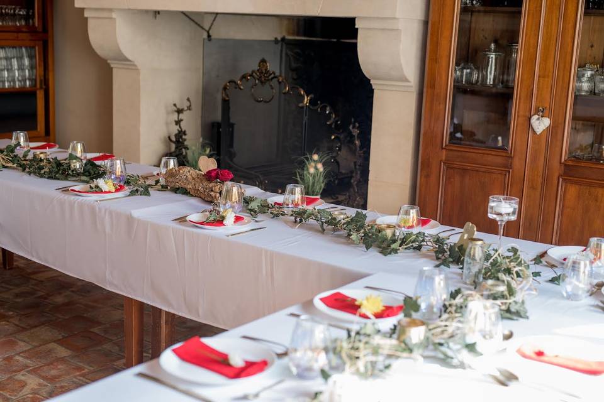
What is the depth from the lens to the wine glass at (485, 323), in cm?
146.9
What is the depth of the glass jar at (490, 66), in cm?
403.9
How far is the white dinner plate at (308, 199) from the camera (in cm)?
316.4
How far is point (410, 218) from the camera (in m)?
2.521
